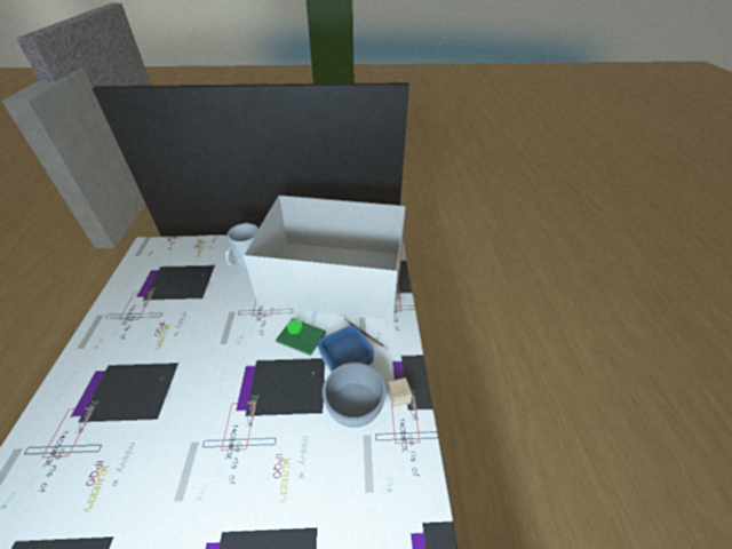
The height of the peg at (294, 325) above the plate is 10 mm.
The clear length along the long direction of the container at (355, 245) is 324 mm.
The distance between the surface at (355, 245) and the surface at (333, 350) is 342 mm.
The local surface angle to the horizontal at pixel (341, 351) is 0 deg.
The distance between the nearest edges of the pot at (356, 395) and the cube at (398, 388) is 13 mm.
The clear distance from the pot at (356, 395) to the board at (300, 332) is 93 mm.
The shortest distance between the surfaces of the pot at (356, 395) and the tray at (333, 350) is 8 mm.
